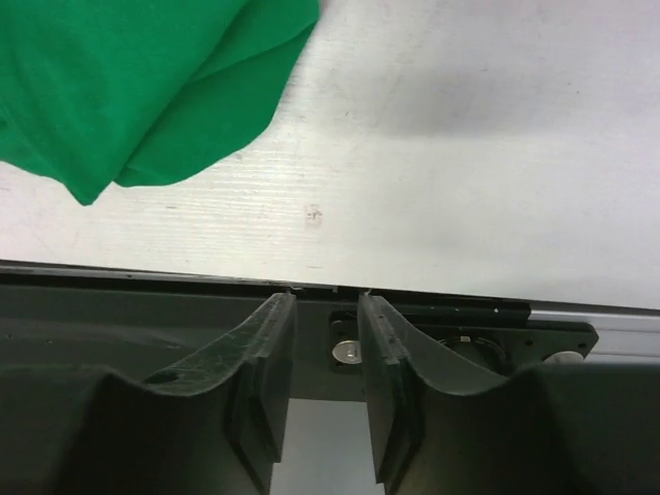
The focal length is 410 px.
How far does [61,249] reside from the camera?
0.27 metres

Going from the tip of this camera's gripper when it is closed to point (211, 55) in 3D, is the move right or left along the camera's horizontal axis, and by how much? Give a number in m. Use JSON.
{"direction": "left", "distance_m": 0.042}

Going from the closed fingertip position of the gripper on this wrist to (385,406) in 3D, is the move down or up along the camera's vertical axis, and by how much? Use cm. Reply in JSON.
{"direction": "down", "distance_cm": 2.1}

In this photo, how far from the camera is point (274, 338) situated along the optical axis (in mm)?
105

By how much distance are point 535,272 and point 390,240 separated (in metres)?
0.10

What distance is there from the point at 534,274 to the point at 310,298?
0.494 ft

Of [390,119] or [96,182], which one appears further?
[390,119]

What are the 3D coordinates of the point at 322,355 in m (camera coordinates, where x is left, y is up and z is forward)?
(0.005, -0.088, 0.328)

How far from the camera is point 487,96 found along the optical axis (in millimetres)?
193

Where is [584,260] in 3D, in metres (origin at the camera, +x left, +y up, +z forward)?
(-0.161, -0.009, 0.253)

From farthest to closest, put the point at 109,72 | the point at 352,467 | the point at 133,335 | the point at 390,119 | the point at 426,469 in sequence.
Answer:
the point at 352,467
the point at 133,335
the point at 390,119
the point at 109,72
the point at 426,469

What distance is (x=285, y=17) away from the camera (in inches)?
6.39

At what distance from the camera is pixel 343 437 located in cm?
42.2

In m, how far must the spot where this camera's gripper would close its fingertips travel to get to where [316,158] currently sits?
0.10

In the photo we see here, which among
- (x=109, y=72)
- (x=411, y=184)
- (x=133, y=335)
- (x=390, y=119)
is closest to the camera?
(x=109, y=72)

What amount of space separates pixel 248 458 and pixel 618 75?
218 millimetres

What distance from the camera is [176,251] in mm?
267

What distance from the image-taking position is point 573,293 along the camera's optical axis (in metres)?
0.27

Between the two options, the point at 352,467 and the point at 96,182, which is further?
the point at 352,467

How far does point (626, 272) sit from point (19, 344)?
0.47 metres

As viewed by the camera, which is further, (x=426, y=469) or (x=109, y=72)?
(x=109, y=72)

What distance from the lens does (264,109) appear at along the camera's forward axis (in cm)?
18.8

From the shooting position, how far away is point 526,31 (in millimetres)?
174

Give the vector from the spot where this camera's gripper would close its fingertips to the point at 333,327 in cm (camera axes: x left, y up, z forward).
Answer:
(-0.7, -4.0, 14.4)

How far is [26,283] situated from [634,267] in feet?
1.38

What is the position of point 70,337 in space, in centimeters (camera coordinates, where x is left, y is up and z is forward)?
(21.5, -7.7, 33.6)

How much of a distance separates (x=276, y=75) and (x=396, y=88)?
0.06m
